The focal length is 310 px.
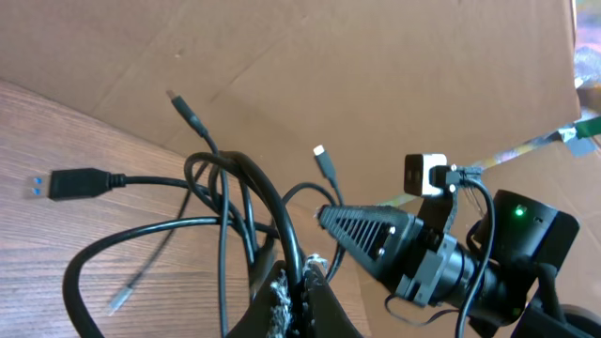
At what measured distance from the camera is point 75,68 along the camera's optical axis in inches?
19.44

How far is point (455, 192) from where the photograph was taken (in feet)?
0.914

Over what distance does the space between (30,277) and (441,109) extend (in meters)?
0.794

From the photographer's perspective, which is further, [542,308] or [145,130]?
[145,130]

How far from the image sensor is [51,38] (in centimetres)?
45.1

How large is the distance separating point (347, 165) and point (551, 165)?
553 mm

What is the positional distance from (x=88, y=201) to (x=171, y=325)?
25.1 centimetres

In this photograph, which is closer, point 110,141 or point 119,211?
point 119,211

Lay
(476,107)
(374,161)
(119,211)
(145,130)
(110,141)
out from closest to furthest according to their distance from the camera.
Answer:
(119,211) < (110,141) < (145,130) < (476,107) < (374,161)

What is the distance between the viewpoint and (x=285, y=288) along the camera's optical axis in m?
0.075

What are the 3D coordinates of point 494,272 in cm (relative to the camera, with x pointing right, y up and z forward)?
(18.1, -9.7, 28.4)

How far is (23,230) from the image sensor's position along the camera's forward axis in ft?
1.386

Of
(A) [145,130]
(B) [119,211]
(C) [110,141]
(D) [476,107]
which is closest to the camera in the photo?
(B) [119,211]

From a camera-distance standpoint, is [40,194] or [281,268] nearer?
[281,268]

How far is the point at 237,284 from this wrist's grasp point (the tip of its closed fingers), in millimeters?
619

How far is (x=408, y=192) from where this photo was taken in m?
0.310

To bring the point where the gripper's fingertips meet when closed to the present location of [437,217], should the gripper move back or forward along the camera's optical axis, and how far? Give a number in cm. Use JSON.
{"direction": "forward", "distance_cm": 18.8}

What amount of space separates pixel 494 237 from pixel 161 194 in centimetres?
57.2

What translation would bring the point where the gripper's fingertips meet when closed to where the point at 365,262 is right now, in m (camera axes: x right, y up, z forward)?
(0.059, -0.050, 0.178)

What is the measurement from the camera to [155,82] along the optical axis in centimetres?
53.9

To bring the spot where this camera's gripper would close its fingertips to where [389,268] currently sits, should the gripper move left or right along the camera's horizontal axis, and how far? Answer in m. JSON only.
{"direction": "right", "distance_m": 0.079}

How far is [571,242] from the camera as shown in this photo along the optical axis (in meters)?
0.265

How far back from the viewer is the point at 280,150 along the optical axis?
743mm

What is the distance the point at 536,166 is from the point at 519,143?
0.261 feet

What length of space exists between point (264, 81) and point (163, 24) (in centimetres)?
18.7

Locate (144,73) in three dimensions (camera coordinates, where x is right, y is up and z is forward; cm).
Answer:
(-27.1, 16.5, 52.2)

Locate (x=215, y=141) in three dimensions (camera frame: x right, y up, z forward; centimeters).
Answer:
(-19.3, 6.3, 68.5)
